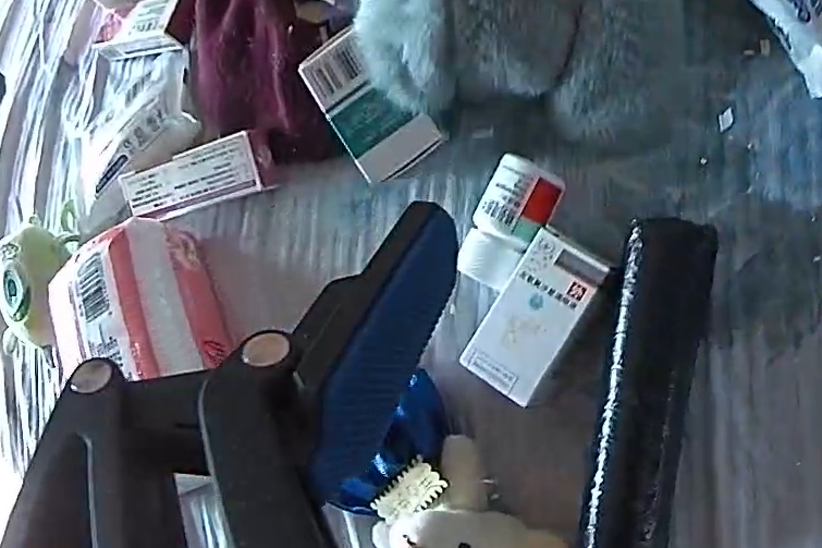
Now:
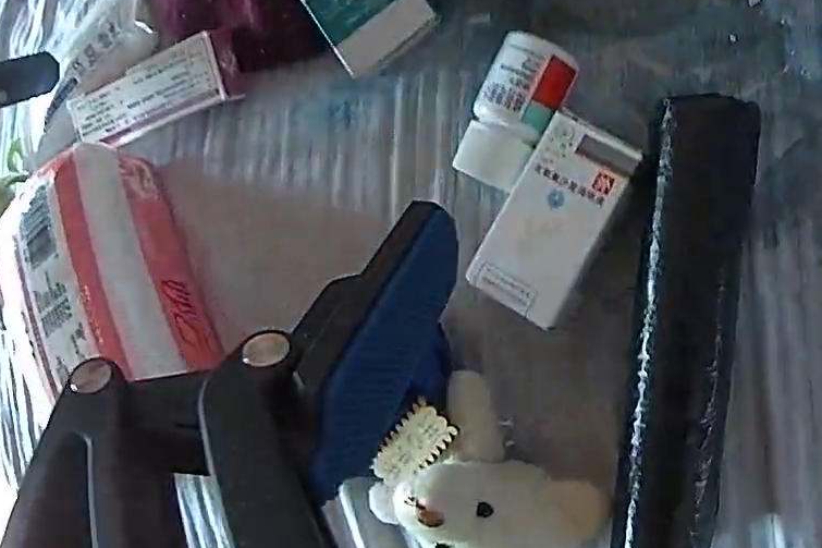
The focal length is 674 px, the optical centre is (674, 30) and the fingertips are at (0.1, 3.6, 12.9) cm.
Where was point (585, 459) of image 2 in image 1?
[553, 515]
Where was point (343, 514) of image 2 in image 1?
[343, 522]
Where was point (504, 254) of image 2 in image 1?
[492, 344]
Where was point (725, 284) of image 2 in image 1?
[676, 383]
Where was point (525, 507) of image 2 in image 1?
out of view
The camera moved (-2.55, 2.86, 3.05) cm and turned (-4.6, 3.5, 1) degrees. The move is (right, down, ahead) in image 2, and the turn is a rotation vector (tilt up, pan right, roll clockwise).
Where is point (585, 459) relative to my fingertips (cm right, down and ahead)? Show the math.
Same point in image 1: (553, 515)
Lens distortion: too large to triangulate
Estimated depth ≈ 18.6 cm
Right of the camera ≈ -2.9 cm
Down from the camera ≈ 14.0 cm
From the fingertips = (right, down, depth) - fingertips = (-2.9, 14.0, 18.6) - (0.1, 3.6, 12.9) = (-3.0, 10.4, 5.7) cm
Between the fingers? no
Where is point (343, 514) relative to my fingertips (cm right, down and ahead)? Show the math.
Same point in image 1: (343, 522)
Lens distortion: too large to triangulate
Estimated depth ≈ 16.9 cm
Right of the camera ≈ -11.6 cm
Down from the camera ≈ 17.0 cm
From the fingertips = (right, down, depth) - fingertips = (-11.6, 17.0, 16.9) - (0.1, 3.6, 12.9) = (-11.7, 13.4, 4.0) cm
Between the fingers? no
